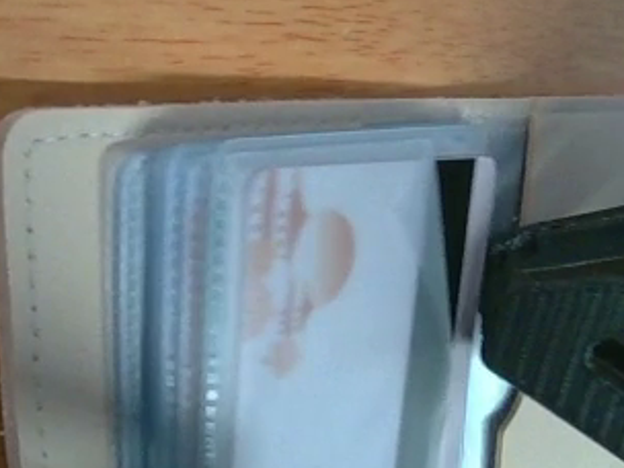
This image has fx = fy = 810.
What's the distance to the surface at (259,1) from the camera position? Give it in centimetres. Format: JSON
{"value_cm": 10.8}
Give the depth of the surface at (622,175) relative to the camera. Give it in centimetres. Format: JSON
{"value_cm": 17.7}
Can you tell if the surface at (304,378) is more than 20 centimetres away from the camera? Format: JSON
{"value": false}
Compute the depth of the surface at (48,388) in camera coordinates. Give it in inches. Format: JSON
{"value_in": 3.5}
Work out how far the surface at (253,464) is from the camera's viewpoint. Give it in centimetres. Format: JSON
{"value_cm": 10.3}
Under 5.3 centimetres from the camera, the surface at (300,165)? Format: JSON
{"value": false}
